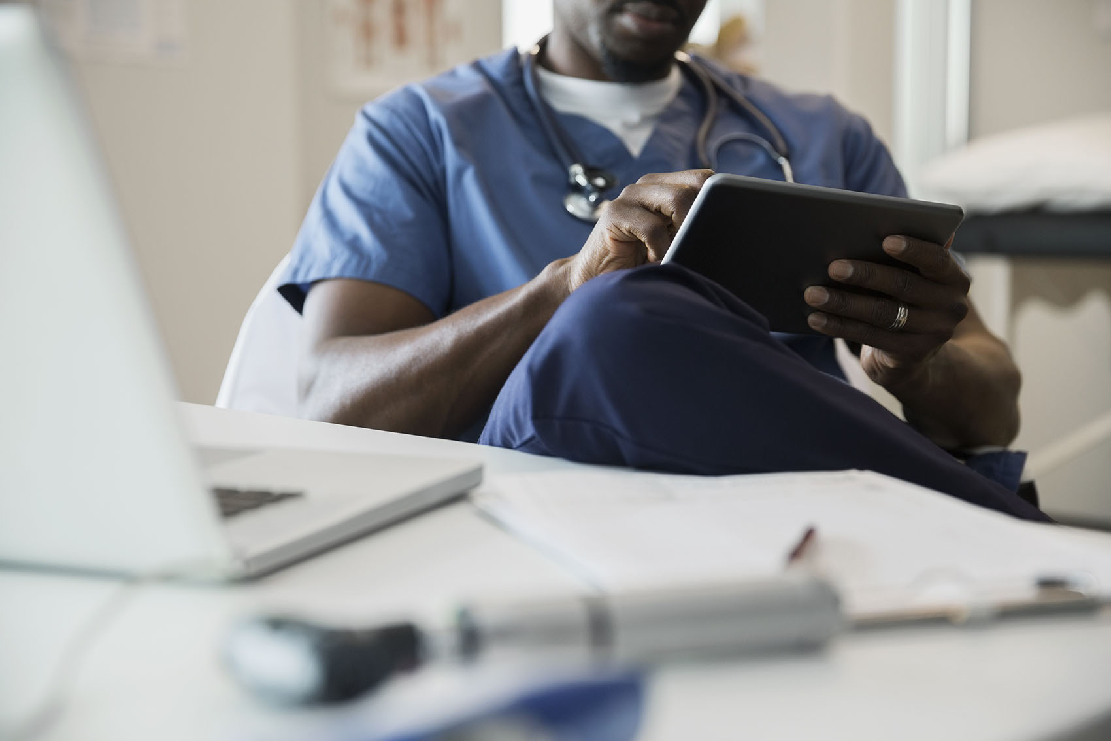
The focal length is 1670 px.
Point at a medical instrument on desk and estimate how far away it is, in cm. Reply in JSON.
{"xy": [539, 634], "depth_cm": 56.1}
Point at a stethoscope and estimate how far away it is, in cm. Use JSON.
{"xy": [603, 179], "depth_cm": 122.5}
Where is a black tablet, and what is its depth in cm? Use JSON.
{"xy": [795, 238], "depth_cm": 94.1}
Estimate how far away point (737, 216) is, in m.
0.921
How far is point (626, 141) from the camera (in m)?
1.305
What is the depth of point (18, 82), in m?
0.548
